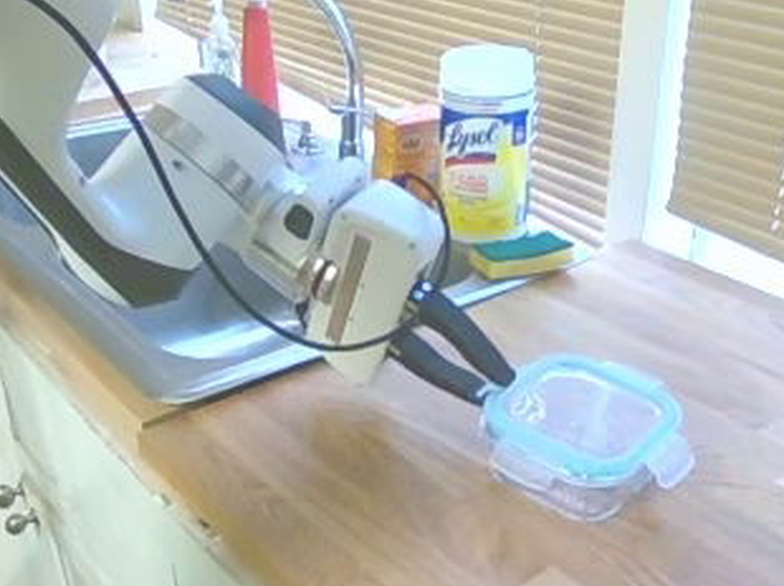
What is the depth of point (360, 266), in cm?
76.0
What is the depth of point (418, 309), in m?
0.762
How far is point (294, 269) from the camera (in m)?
0.771
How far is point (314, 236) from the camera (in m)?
0.747
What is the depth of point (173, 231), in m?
0.694
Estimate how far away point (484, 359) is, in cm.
75.4
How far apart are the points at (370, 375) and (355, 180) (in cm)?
17.8
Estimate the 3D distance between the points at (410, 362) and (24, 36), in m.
0.388
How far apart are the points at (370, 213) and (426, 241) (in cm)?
4.4
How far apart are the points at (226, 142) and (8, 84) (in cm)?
17.9
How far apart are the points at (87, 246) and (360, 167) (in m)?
0.209
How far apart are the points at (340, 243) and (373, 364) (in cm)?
12.4
